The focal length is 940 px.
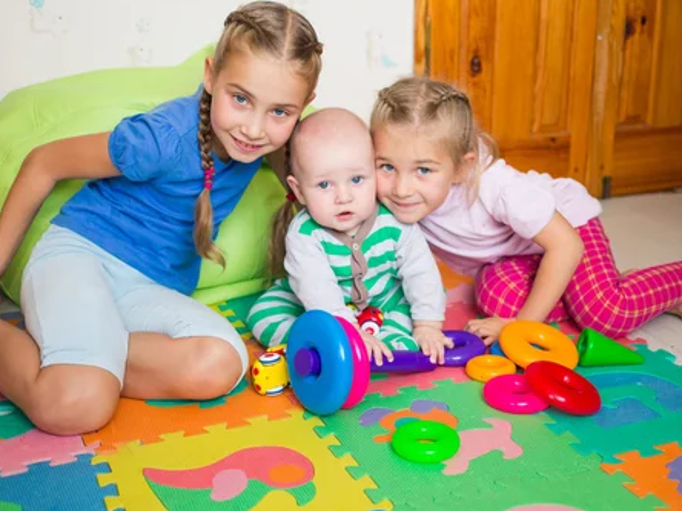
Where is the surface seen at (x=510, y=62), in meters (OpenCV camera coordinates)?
(0.48, -0.55, 2.66)

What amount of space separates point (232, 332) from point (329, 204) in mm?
283

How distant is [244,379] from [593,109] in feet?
5.12

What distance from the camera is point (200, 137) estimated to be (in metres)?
1.64

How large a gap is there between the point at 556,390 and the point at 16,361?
882mm

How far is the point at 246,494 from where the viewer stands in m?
1.32

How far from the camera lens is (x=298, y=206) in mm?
1894

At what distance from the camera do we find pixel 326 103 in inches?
99.1

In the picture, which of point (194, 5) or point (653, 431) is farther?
point (194, 5)

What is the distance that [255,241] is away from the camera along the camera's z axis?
205 cm

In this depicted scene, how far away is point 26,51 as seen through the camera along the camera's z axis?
7.18 ft

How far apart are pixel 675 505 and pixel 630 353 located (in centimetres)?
48

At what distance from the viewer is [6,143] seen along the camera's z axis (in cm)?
199

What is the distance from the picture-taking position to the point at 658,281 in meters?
1.88

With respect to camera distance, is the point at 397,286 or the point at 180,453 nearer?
the point at 180,453

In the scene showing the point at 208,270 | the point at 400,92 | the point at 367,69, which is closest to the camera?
the point at 400,92

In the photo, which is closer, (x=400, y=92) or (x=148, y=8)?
(x=400, y=92)

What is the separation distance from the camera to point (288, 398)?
1.63 meters

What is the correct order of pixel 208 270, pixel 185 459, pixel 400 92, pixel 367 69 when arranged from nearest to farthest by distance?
pixel 185 459 < pixel 400 92 < pixel 208 270 < pixel 367 69

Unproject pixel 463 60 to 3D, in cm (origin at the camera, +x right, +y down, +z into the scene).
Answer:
(34, -54, 262)

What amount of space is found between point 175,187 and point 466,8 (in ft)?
4.04

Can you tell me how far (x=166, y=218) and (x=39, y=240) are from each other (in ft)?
0.91

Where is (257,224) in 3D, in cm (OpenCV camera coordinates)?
(-18, -7, 206)
